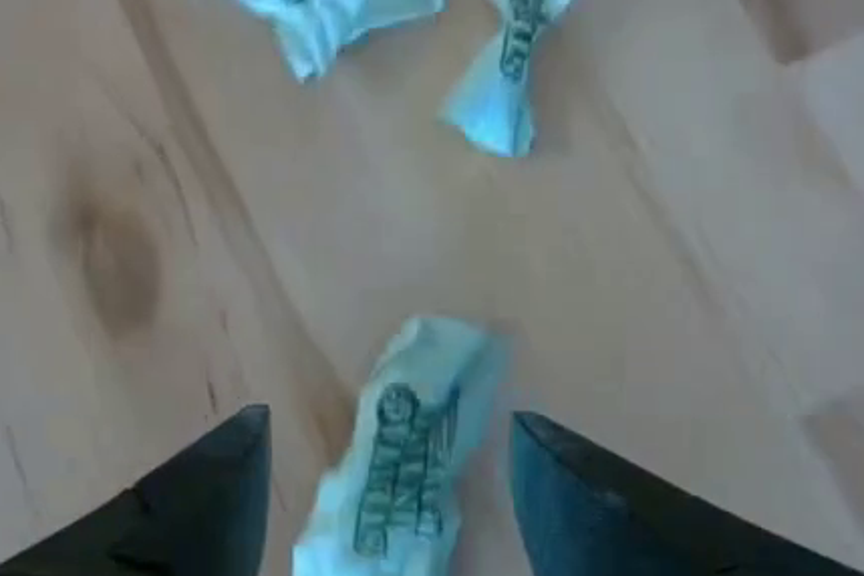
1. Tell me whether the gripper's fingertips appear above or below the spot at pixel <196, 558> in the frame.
above
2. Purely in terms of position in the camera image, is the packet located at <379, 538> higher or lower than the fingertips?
lower
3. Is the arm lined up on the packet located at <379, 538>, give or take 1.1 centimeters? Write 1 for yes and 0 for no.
0
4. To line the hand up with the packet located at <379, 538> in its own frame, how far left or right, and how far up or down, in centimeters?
0.3 to the left, then 2.5 down
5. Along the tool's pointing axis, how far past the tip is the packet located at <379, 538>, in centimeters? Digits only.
0.9
